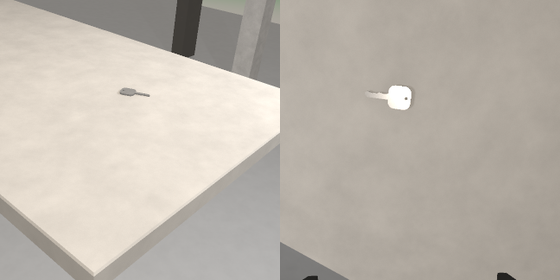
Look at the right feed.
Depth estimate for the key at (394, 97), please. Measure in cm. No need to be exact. 33
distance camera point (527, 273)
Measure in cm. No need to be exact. 37
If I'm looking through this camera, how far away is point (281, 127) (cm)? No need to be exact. 34
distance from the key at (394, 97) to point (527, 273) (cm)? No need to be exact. 30
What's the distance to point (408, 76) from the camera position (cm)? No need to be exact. 32
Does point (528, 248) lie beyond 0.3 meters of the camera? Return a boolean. true
